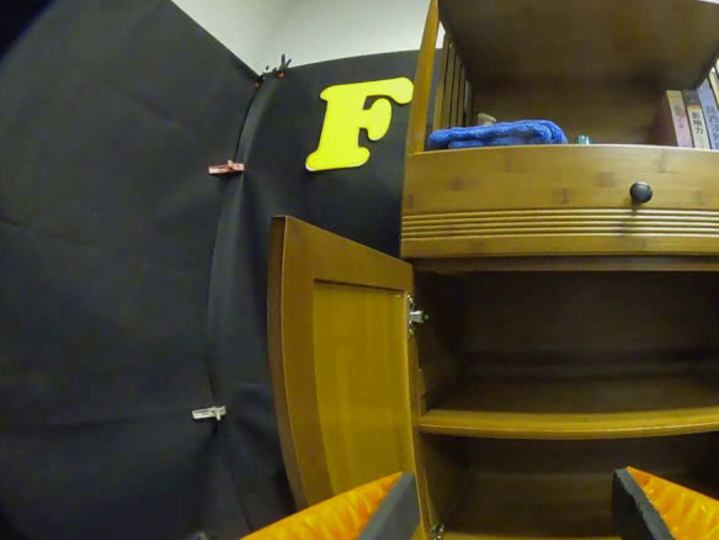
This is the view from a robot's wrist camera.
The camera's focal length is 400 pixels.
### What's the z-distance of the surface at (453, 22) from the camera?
Estimated at 0.650 m.

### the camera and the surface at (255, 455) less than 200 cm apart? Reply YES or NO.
YES

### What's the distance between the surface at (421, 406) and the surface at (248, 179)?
I'd say 0.900 m.

